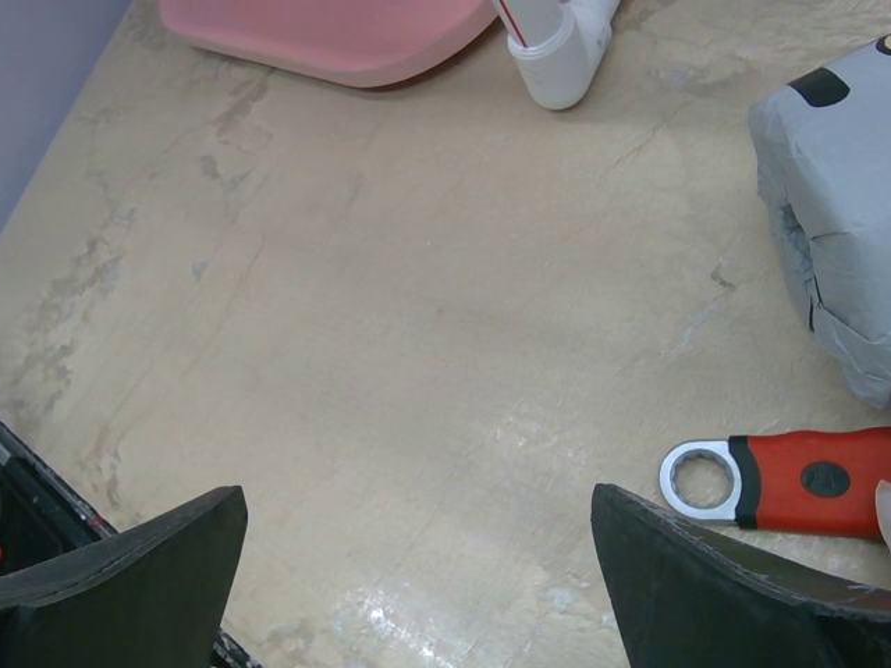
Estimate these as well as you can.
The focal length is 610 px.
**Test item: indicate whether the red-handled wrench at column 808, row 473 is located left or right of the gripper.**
right

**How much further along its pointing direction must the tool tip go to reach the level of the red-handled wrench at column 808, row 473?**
roughly 1.5 inches

